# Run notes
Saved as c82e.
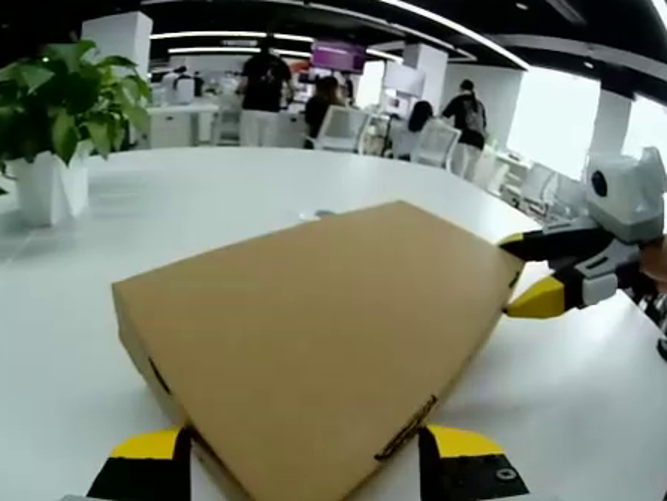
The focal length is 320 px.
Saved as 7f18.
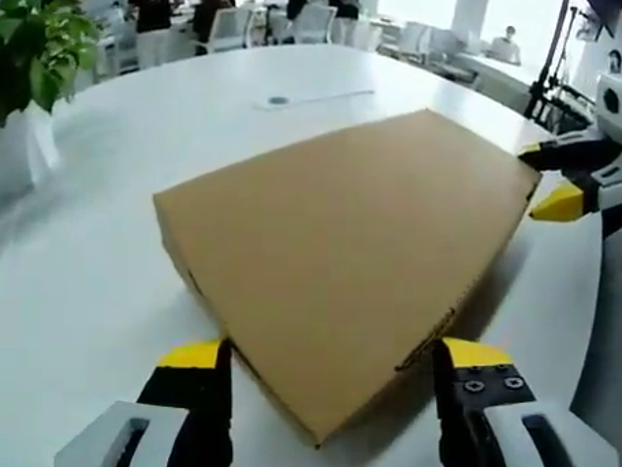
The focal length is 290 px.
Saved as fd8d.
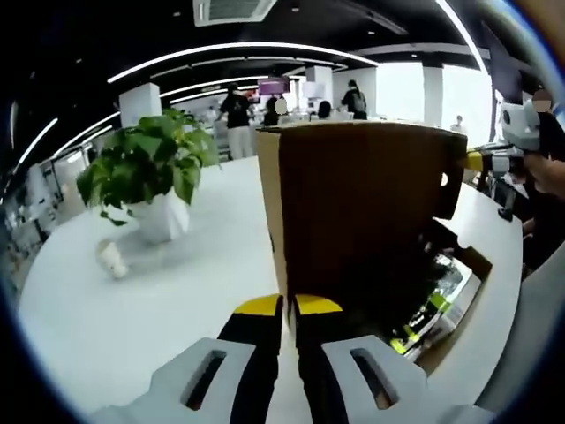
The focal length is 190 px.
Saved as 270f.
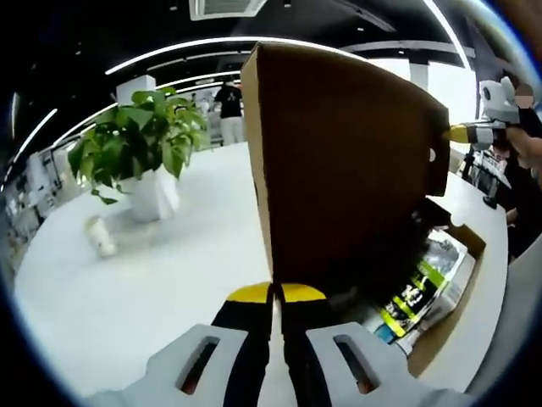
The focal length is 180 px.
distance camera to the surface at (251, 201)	42.5cm
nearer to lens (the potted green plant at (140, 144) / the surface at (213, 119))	the potted green plant at (140, 144)
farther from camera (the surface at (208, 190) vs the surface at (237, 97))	the surface at (237, 97)
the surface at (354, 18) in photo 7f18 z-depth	272.5cm
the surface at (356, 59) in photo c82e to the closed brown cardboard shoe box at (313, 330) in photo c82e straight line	363.1cm
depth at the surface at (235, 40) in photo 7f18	223.0cm
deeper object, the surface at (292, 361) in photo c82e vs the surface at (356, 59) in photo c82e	the surface at (356, 59) in photo c82e
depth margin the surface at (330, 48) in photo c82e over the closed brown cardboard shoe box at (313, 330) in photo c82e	276.3cm
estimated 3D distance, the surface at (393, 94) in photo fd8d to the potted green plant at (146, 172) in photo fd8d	580.3cm
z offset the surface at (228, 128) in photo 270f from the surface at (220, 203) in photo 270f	208.8cm
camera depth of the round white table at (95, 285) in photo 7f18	20.6cm
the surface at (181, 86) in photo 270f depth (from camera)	469.0cm
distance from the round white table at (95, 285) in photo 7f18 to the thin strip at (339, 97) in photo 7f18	52.8cm
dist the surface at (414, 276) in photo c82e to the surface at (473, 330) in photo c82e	5.1cm
